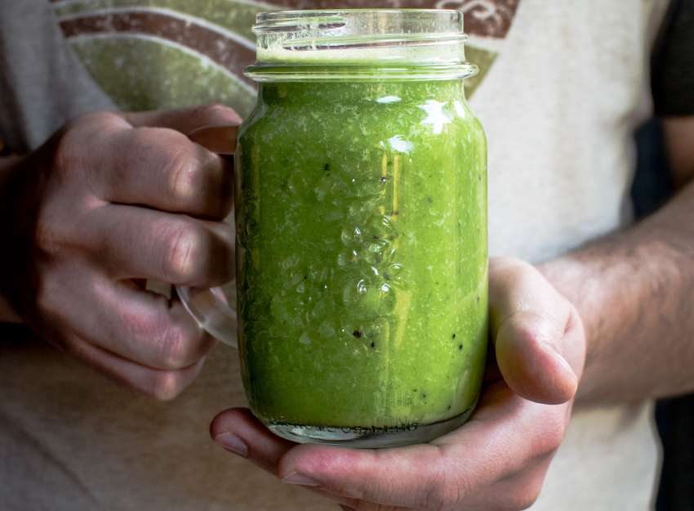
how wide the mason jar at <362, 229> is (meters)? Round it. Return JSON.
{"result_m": 0.08}
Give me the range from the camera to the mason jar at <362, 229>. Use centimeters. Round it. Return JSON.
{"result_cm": 38}
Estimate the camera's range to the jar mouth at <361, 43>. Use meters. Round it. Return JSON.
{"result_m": 0.38}
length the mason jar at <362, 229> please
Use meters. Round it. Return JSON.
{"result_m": 0.14}
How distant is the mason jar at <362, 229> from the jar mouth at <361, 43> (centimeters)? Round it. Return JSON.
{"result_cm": 6}
